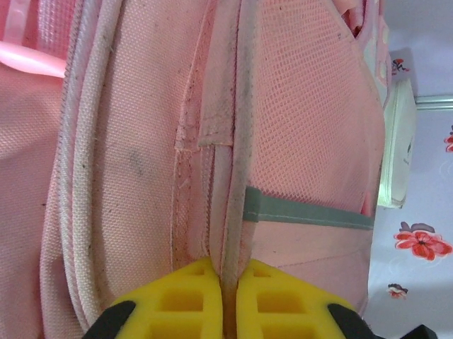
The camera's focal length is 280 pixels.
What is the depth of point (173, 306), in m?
0.070
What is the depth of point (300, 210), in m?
0.114
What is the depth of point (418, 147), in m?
0.735
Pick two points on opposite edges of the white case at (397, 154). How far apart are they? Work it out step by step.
Real size ~ 24.0 cm
Endpoints: (393, 207), (403, 80)
Apparent size = sqrt((403 - 393)**2 + (207 - 80)**2) = 127 px
